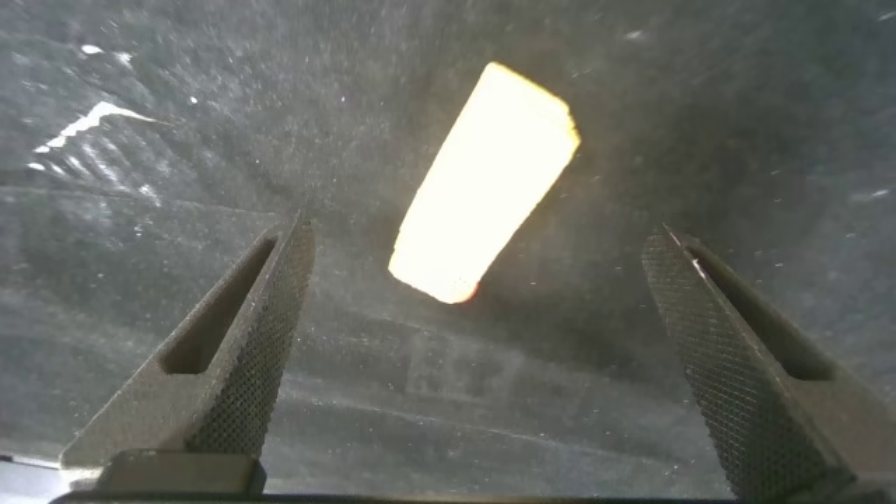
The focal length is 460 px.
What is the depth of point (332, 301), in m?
0.195
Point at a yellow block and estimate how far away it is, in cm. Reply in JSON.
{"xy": [511, 142], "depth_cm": 11.6}
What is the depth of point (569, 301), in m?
0.182
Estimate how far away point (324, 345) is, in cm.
21.1
